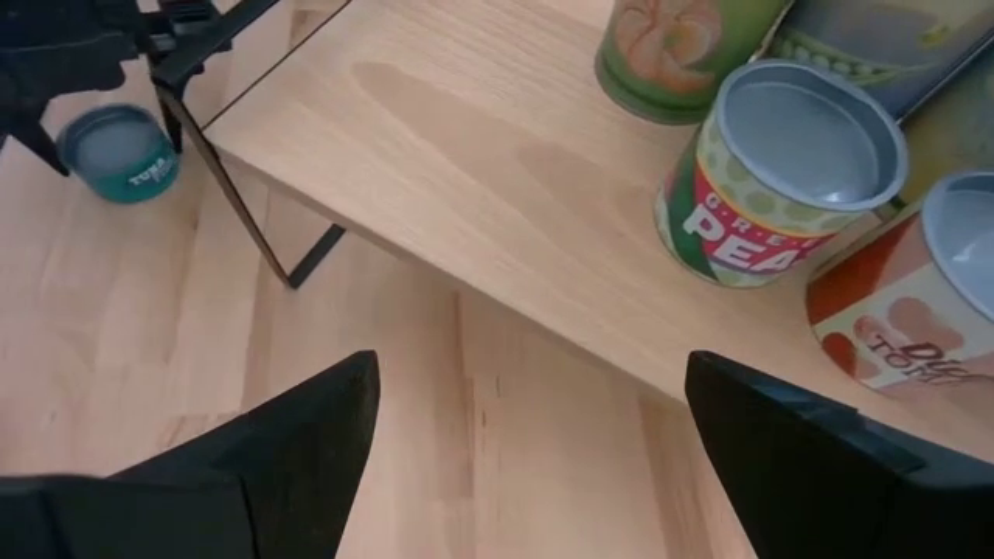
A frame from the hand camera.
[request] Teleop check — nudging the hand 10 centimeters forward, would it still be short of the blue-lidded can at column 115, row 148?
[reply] Yes.
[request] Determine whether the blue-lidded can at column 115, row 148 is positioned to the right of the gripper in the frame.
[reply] No.
